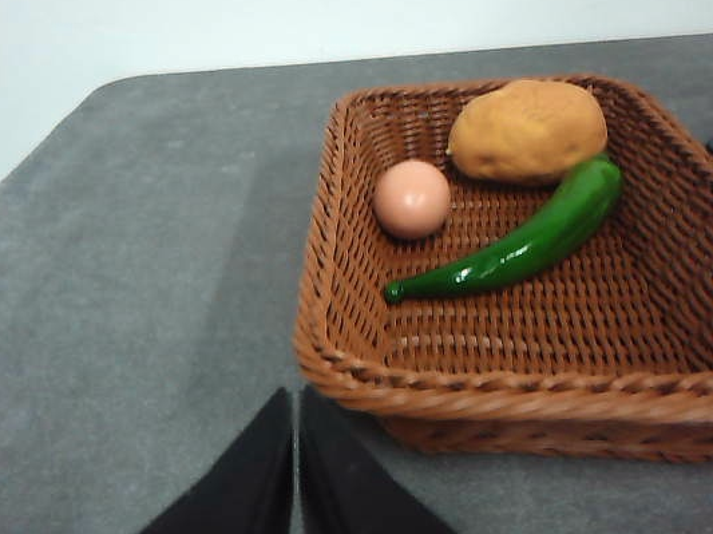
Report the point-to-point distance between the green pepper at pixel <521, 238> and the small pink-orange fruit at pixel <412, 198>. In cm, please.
6.0
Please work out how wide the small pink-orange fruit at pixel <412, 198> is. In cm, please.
4.3
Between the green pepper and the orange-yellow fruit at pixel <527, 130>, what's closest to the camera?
green pepper
